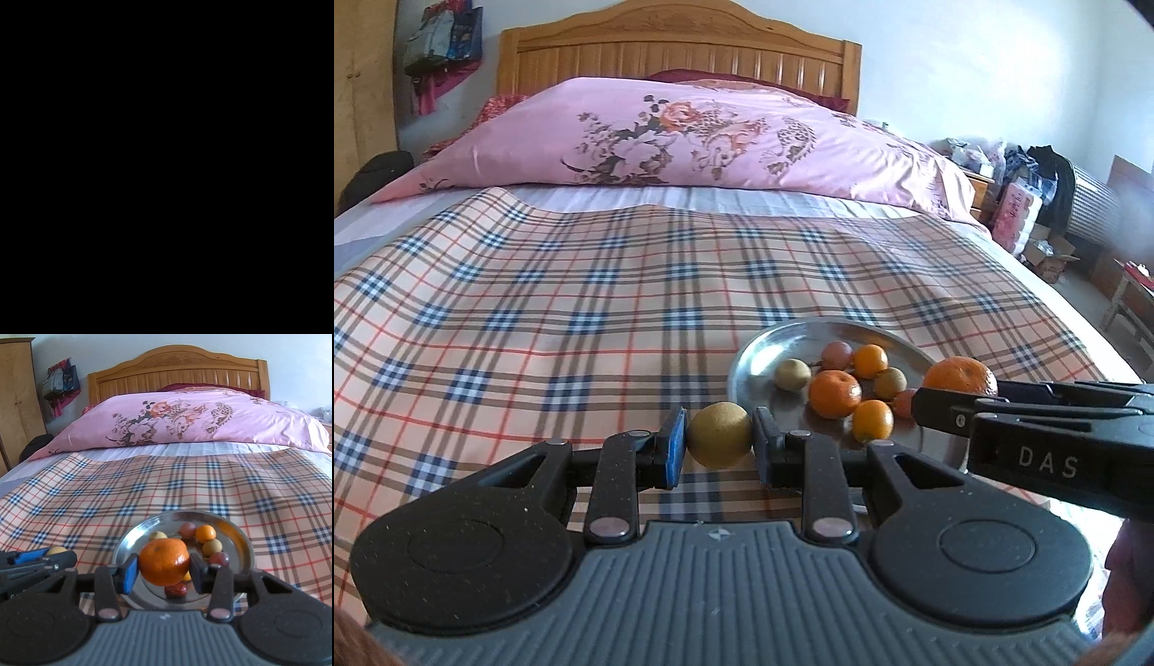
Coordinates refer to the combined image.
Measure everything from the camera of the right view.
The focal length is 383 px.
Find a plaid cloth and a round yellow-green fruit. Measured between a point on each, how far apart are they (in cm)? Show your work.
Plaid cloth: pixel (540, 318), depth ≈ 37.9 cm
Round yellow-green fruit: pixel (720, 434), depth ≈ 13.2 cm
Difference in the image plane ≈ 20.3 cm
Depth difference = 37.9 - 13.2 = 24.7 cm
Distance = √(difference in the image plane² + depth difference²) = √(20.3² + 24.7²) = 32.0 cm
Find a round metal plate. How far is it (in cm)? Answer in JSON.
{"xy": [770, 354], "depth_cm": 33.9}
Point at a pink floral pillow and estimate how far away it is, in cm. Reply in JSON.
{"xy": [694, 139], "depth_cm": 77.7}
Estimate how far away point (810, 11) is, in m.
1.52
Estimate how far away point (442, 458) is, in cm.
22.5
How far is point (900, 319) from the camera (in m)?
0.42
